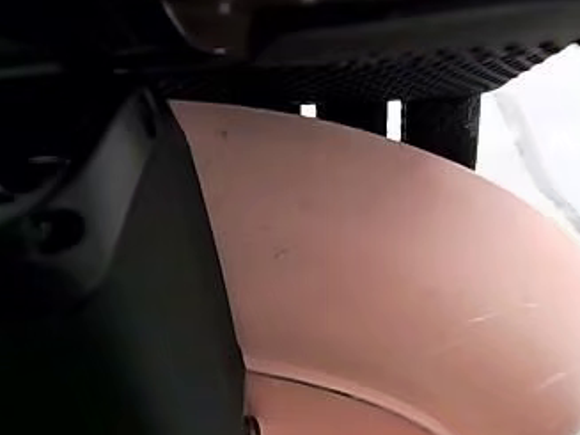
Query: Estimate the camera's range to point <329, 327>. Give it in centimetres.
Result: Maybe 8.5 cm.
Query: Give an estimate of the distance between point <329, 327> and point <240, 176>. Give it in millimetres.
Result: Around 28 mm, point to point.
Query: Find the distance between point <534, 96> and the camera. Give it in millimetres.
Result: Estimated at 385 mm.
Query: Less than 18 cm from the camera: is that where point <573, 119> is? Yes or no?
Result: no
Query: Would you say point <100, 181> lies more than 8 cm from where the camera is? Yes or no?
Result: no
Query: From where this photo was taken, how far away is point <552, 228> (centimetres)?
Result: Maybe 9.0 cm.
